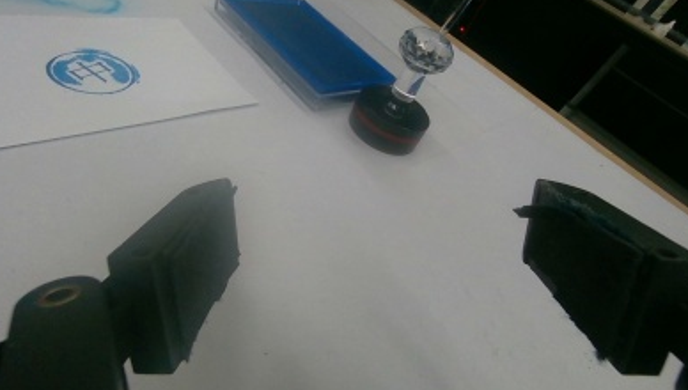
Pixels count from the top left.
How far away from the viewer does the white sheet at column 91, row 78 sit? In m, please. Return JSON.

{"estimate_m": 0.204}

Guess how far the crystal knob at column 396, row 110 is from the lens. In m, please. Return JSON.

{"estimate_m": 0.251}

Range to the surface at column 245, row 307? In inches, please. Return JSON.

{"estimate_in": 5.9}

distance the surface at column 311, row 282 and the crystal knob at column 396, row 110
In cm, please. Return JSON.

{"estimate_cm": 13.4}

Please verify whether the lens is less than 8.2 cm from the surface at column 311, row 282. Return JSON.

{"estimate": false}

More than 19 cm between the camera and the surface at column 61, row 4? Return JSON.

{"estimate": true}

